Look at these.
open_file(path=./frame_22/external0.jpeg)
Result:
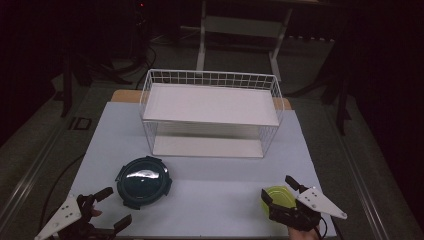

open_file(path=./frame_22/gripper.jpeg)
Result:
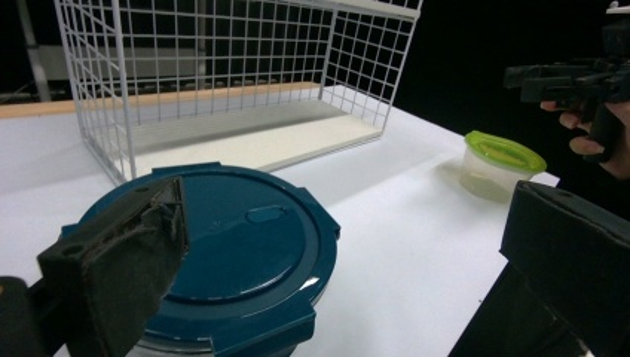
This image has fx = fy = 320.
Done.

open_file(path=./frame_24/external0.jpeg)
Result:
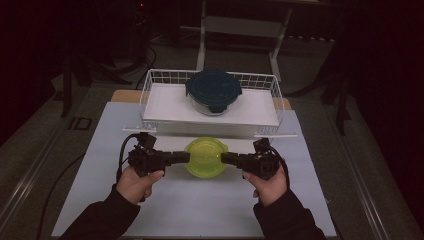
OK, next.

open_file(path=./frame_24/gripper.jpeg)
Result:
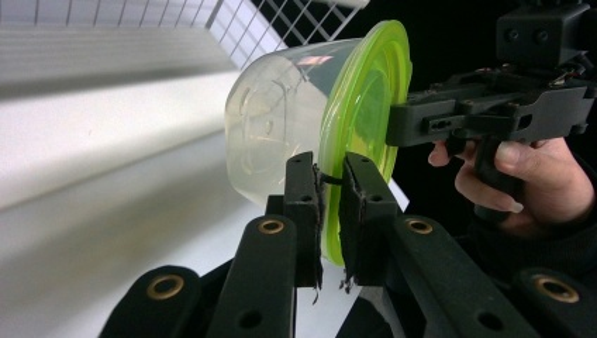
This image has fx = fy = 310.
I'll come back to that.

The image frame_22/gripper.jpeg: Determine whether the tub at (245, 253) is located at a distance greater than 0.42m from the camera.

No

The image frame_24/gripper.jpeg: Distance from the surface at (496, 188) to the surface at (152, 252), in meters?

0.272

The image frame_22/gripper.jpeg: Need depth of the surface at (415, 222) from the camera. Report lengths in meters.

0.359

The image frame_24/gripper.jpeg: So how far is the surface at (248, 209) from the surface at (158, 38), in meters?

0.229

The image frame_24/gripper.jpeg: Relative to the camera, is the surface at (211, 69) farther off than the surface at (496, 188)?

Yes

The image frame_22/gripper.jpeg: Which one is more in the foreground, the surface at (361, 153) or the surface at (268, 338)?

surface at (268, 338)

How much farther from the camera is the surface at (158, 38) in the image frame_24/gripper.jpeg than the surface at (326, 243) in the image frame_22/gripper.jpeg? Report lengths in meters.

0.157

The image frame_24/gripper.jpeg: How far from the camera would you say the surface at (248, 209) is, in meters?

0.333

